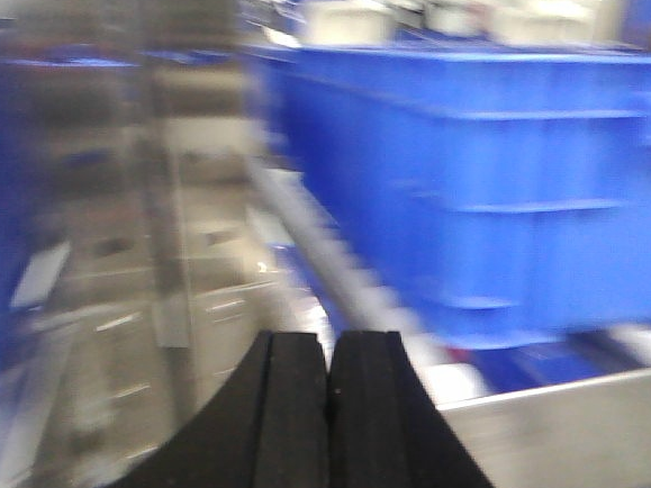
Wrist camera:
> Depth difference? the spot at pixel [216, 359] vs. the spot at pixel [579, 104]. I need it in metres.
0.073 meters
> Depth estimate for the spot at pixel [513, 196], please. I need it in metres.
0.307 meters
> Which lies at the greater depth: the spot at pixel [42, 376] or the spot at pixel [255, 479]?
the spot at pixel [42, 376]
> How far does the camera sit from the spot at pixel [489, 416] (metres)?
0.274 meters
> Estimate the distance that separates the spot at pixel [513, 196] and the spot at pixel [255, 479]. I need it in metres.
0.266 meters
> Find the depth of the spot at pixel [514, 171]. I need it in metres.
0.301 meters
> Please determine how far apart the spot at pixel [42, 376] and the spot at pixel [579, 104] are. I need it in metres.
0.333 meters
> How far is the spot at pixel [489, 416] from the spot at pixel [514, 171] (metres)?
0.127 meters
